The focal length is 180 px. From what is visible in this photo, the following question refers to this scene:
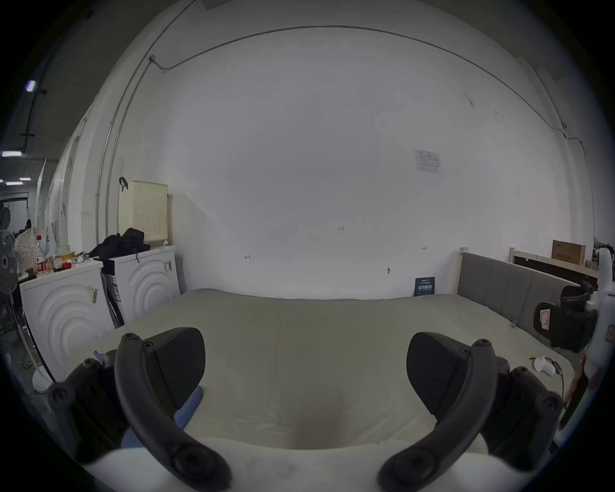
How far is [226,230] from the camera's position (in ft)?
3.996

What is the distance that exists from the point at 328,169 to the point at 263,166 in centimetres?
43.8

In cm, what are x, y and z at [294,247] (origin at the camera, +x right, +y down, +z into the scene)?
(-9.0, 0.1, 118.8)

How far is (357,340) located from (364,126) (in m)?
1.308

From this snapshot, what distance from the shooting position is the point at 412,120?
1.008 m

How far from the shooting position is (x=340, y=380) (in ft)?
1.517

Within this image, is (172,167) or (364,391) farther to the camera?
(172,167)

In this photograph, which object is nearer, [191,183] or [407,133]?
[407,133]

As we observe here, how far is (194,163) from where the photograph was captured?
1.182 meters

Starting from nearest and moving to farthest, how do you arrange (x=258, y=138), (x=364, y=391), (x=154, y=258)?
(x=364, y=391), (x=154, y=258), (x=258, y=138)

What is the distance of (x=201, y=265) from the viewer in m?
1.271

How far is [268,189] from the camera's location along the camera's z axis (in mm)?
1157

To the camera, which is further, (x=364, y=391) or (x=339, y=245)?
(x=339, y=245)

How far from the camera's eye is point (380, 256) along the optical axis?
3.784ft

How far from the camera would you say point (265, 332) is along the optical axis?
73.7 centimetres

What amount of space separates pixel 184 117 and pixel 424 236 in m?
2.259

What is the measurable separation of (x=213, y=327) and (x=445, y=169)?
5.898ft

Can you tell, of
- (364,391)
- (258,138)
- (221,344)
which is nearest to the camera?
(364,391)

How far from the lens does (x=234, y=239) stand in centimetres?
122.0

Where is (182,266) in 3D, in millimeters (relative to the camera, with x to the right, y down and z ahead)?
(-1052, 166, 1292)

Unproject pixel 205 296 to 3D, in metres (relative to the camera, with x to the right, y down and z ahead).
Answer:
(-0.694, 0.338, 1.080)

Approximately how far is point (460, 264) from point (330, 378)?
48.19 inches

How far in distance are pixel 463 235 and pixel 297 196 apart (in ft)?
4.268
